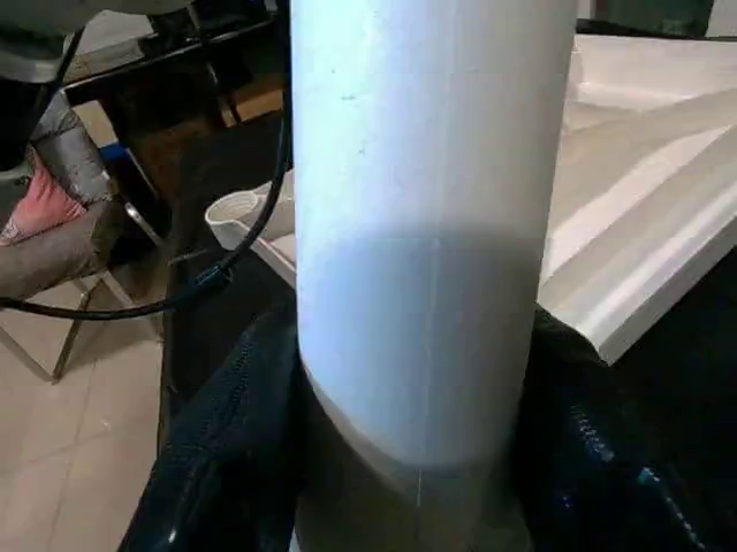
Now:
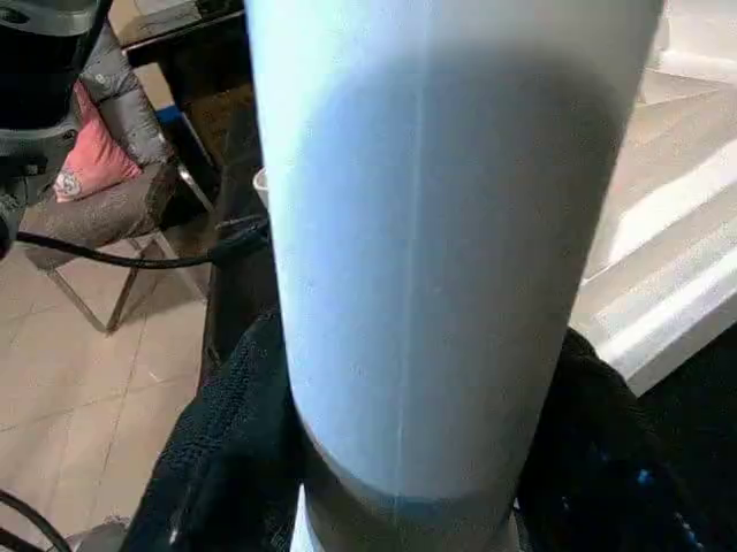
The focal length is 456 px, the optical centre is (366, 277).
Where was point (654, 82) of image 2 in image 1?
[574, 110]
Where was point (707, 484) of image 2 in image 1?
hidden
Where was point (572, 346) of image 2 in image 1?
on the gripper
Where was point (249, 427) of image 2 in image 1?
on the gripper
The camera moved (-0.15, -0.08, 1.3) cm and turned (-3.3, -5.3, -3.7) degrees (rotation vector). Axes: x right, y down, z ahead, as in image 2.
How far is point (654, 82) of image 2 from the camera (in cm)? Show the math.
Match in image 1: (574, 110)
Lens distortion: small
With the camera's turn undone = (574, 110) rotated by (3.3, 5.3, 3.7) degrees = (645, 87)
Parallax in x = 645 − 654 = -9 px, too small to triangulate
Depth by eye ≈ 42.9 cm
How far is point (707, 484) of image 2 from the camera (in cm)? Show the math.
Match in image 1: hidden, so can't triangulate
Depth by eye ≈ 20.0 cm
